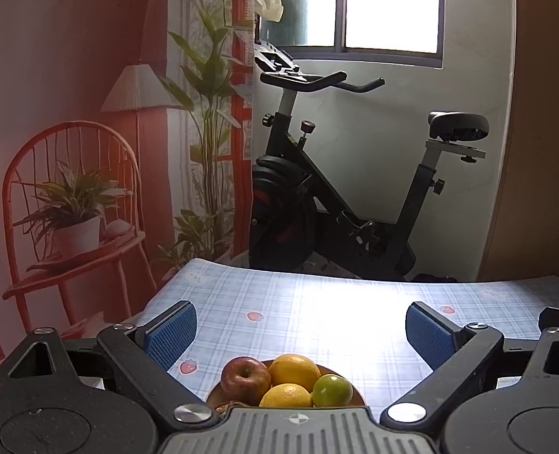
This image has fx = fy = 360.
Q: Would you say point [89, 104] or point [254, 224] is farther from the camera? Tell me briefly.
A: Given point [89, 104] and point [254, 224], the farther one from the lens is point [254, 224].
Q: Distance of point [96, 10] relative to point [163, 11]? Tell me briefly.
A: The Euclidean distance from point [163, 11] to point [96, 10] measures 219 mm.
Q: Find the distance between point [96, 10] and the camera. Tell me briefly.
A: The z-distance from the camera to point [96, 10] is 678 mm.
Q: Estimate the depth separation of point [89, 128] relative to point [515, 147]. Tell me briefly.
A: Taking point [515, 147] as the reference, point [89, 128] is farther away by 102 mm.
